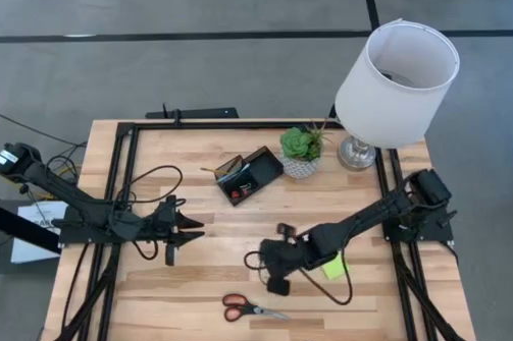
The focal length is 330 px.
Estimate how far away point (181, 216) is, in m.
0.846
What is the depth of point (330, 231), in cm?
70.7
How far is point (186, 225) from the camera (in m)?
0.864
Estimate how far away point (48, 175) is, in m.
0.737
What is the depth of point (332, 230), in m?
0.706
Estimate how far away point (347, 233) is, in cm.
69.3
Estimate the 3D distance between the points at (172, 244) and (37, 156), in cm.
38.0
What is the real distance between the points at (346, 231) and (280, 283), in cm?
23.2
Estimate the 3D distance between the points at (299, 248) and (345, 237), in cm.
10.5
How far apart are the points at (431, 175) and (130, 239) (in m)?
0.707
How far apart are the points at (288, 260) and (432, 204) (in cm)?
32.3
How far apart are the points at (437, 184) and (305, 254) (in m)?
0.311
